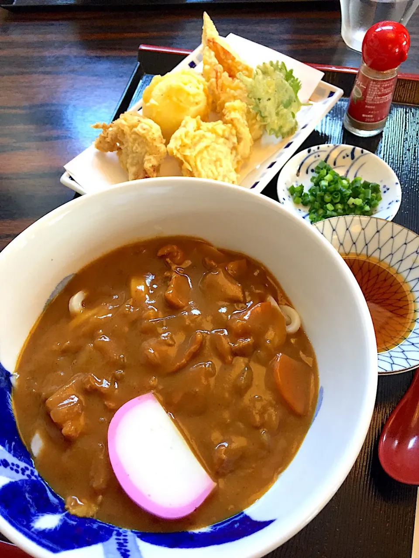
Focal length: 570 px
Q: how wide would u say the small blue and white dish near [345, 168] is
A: 82 millimeters
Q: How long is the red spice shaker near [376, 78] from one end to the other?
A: 79 millimeters
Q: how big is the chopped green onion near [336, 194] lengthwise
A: 62 millimeters
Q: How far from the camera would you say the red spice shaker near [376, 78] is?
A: 376 millimeters
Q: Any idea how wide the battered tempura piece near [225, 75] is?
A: 33 millimeters
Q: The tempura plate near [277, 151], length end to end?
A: 211 millimeters
